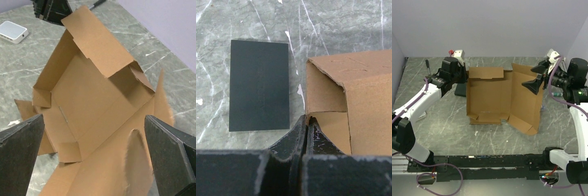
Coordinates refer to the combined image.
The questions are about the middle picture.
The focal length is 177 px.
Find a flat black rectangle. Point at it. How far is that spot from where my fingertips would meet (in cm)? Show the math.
Where the fingertips would meet: pixel (309, 119), depth ≈ 14.9 cm
Flat black rectangle: pixel (259, 85), depth ≈ 30.8 cm
Forward = object depth - fingertip depth = 30.8 - 14.9 = 15.9 cm
Right of the fingertips ≈ -9.3 cm
Down from the fingertips ≈ -4.2 cm
Straight-line distance = sqrt(forward^2 + right^2 + down^2) = sqrt(15.9^2 + (-9.3)^2 + (-4.2)^2) = 18.9 cm
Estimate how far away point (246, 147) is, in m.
0.313
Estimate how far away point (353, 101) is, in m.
0.103
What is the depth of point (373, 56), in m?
0.149
